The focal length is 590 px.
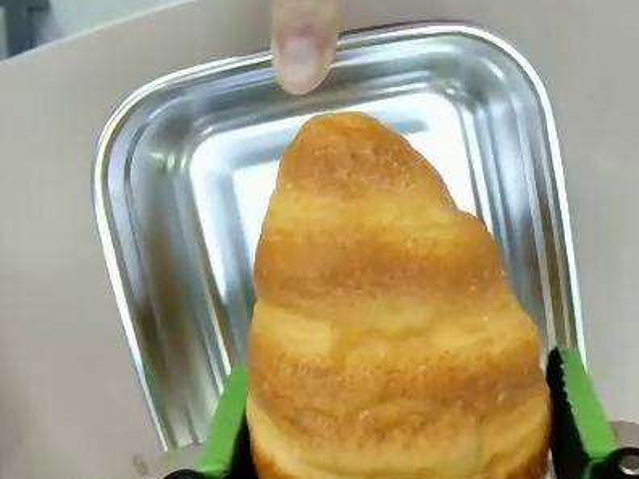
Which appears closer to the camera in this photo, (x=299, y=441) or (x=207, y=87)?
(x=299, y=441)

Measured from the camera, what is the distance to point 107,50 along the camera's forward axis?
201 millimetres

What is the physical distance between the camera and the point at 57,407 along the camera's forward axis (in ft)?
0.750

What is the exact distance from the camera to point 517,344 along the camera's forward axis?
10.3cm

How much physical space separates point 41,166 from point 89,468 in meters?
0.131

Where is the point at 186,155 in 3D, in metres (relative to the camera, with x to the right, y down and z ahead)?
(-0.046, -0.029, 0.197)

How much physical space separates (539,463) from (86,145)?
7.28 inches

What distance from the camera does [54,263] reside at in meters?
0.217

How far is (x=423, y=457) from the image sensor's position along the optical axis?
9.6cm

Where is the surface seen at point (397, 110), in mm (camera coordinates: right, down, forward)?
(26, -44, 196)

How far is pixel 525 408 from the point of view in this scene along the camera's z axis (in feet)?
0.338

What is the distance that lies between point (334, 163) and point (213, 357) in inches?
5.03

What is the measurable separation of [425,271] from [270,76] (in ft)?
0.269

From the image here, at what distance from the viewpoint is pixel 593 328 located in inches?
8.32

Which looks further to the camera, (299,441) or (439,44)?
(439,44)

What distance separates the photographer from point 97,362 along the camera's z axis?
0.223m

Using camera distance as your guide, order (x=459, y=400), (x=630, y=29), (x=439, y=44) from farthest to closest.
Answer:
1. (x=630, y=29)
2. (x=439, y=44)
3. (x=459, y=400)
